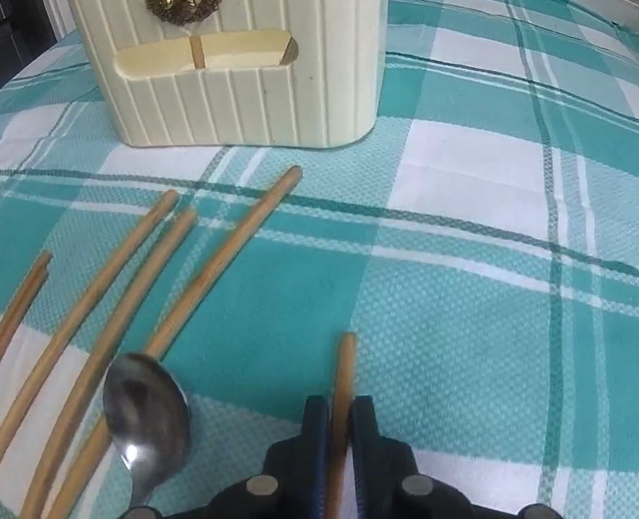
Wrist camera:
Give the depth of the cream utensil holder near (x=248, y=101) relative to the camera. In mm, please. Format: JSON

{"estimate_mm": 181}

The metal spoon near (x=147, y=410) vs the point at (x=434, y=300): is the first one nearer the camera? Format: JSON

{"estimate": true}

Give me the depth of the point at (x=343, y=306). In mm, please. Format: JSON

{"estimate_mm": 144}

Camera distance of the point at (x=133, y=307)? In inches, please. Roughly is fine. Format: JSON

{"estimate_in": 6}

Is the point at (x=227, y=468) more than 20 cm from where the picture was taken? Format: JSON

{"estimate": false}

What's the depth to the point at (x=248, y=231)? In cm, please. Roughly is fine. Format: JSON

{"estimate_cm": 16}

